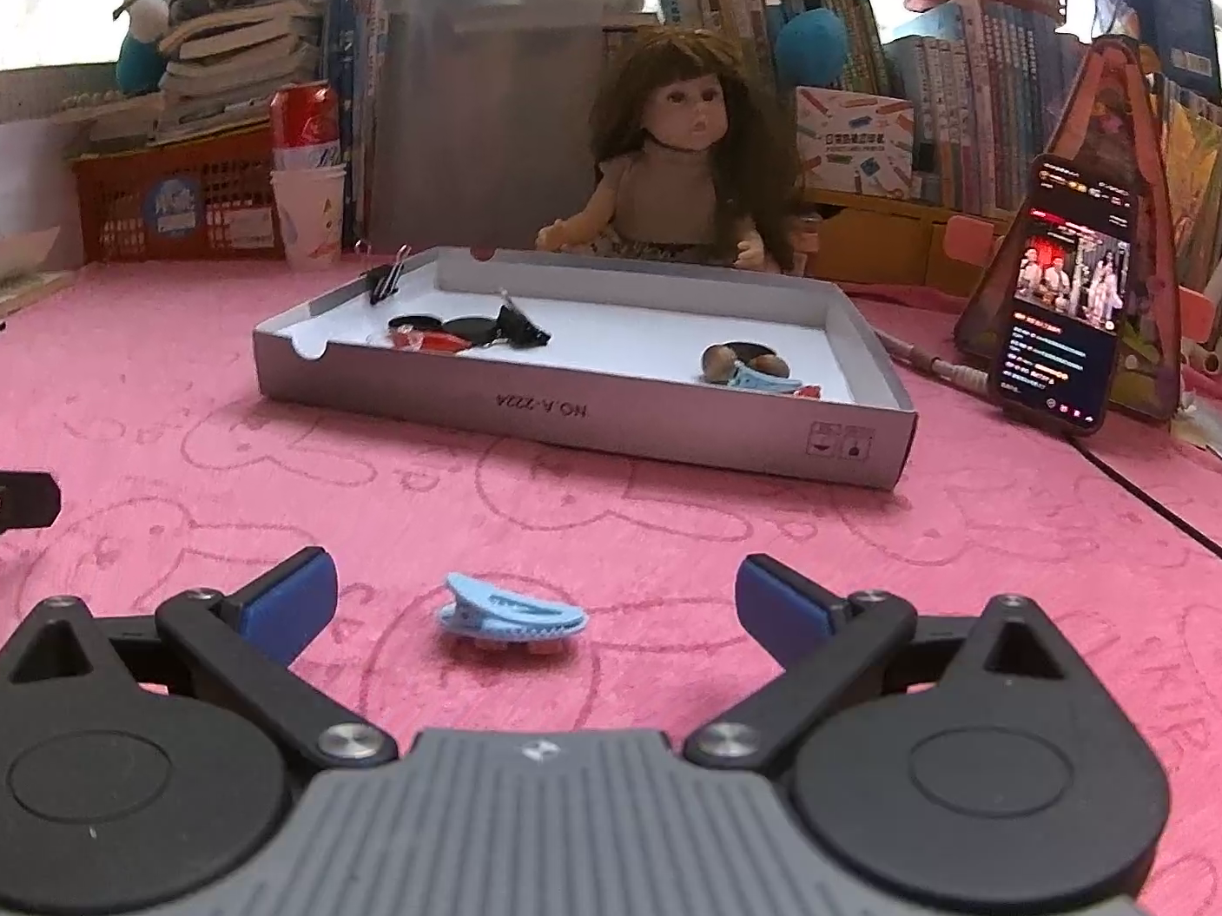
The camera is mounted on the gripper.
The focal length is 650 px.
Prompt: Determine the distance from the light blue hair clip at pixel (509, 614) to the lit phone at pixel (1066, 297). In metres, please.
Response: 0.358 m.

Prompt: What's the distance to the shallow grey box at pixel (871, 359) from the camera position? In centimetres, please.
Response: 30.6 cm.

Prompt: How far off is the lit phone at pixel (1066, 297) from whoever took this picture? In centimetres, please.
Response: 28.6 cm.

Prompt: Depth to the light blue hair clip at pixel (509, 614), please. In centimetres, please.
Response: 16.4 cm.

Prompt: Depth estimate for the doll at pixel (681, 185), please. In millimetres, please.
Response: 496 mm.

